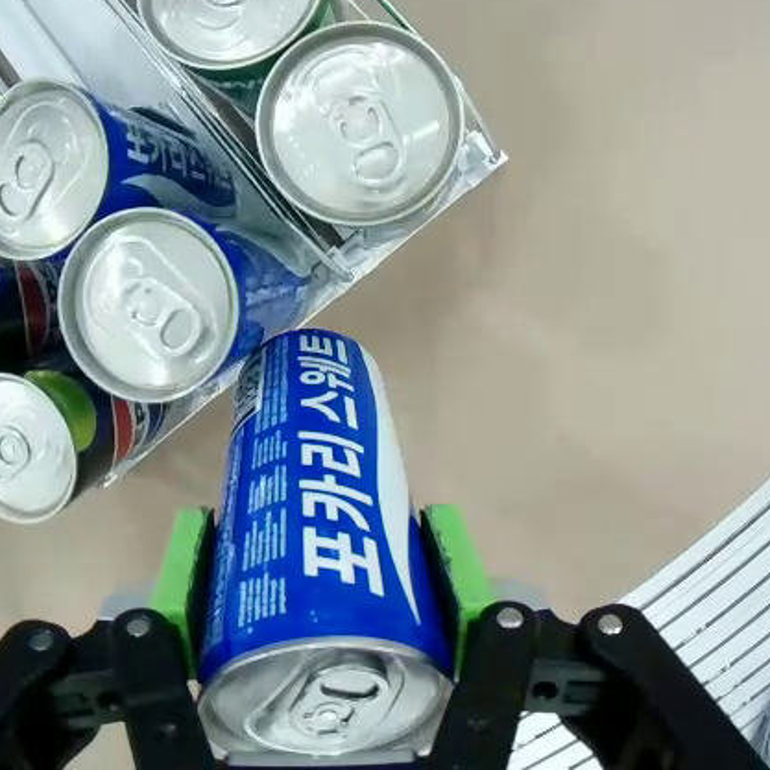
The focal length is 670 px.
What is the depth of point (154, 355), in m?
0.175
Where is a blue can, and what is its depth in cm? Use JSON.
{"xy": [325, 650], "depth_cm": 9.7}
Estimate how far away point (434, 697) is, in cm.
10.3
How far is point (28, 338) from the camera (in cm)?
22.9
